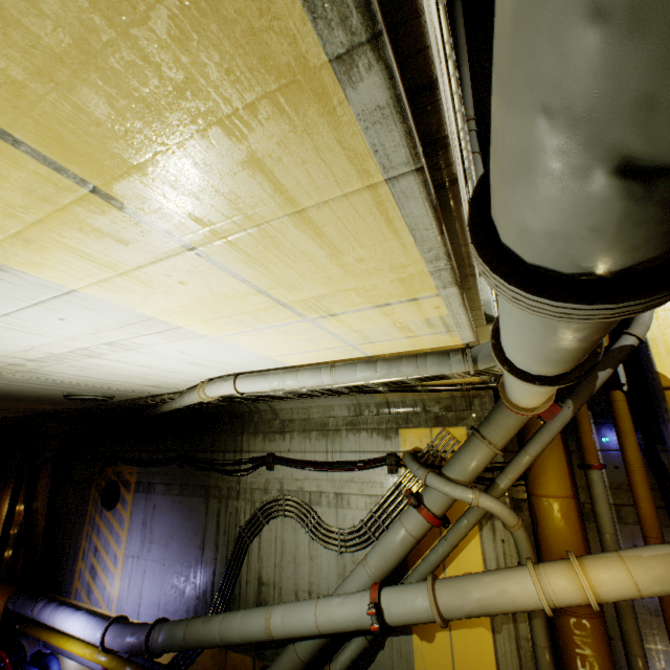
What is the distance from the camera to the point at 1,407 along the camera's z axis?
8.59 m

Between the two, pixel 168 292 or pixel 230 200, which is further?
pixel 168 292

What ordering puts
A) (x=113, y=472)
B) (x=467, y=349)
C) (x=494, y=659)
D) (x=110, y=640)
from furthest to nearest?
(x=113, y=472), (x=110, y=640), (x=494, y=659), (x=467, y=349)

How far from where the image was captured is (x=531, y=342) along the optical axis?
1590 millimetres

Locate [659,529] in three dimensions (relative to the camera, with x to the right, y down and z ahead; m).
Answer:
(4.76, 2.86, 4.93)

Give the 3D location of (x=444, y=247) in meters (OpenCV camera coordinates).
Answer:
(0.57, -0.46, 1.75)

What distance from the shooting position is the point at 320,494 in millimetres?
7285

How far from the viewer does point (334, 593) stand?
6035mm

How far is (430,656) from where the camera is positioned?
5668 millimetres

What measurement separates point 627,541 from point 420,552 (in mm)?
3264

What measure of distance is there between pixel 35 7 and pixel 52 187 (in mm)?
703

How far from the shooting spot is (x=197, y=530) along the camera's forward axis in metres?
8.46

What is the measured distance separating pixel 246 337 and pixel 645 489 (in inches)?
249

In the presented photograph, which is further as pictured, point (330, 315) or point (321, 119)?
point (330, 315)

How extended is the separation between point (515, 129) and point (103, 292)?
2.45m

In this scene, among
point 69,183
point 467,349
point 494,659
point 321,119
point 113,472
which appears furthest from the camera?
point 113,472

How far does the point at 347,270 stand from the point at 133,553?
1113 cm

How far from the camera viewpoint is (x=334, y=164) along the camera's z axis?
122 cm

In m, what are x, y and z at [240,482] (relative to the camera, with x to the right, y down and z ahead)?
(-2.34, 3.64, 8.28)

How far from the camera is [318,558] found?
693 cm

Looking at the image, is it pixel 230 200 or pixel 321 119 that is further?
pixel 230 200

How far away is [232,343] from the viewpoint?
3.39 meters

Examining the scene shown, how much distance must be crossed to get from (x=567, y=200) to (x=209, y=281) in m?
1.87
